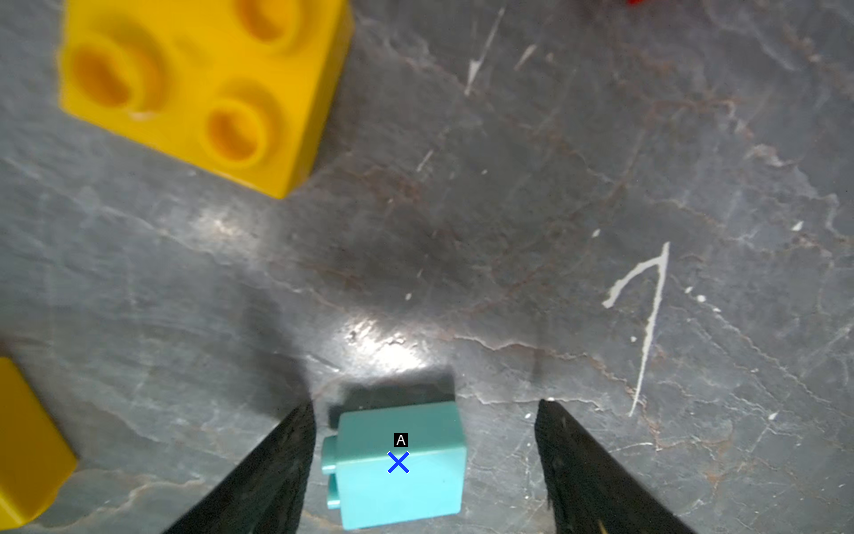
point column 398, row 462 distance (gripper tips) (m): 0.014
